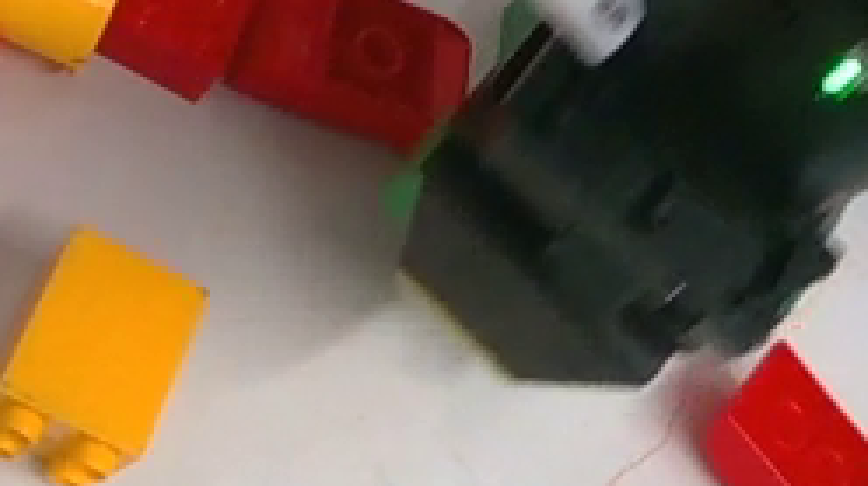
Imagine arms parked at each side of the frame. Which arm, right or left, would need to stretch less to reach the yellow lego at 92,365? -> left
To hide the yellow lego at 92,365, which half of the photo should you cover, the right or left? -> left
